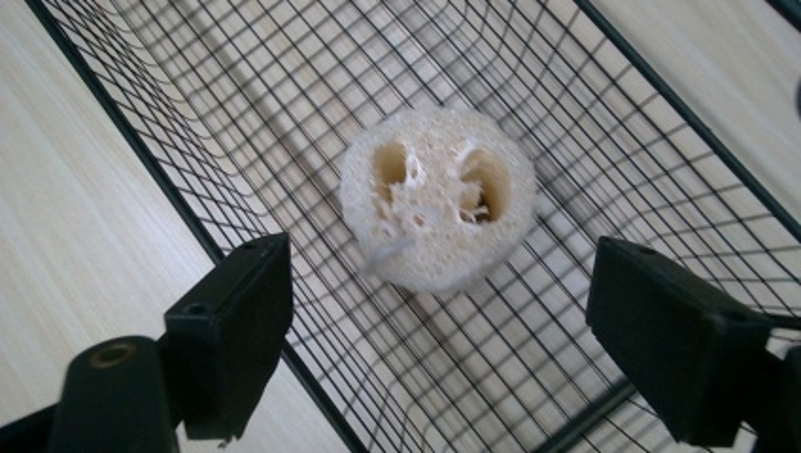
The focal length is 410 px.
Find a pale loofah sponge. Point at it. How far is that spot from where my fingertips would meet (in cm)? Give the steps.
Where the fingertips would meet: pixel (431, 257), depth ≈ 11.2 cm
Pale loofah sponge: pixel (437, 208), depth ≈ 12.4 cm
Ahead = object depth - fingertip depth = 12.4 - 11.2 = 1.2 cm
Right of the fingertips ≈ 0.3 cm
Down from the fingertips ≈ -1.4 cm
Total distance = sqrt(ahead^2 + right^2 + down^2) = sqrt(1.2^2 + 0.3^2 + (-1.4)^2) = 1.9 cm
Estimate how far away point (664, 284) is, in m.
0.075
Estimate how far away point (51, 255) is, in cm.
21.5
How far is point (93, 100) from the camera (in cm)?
22.3
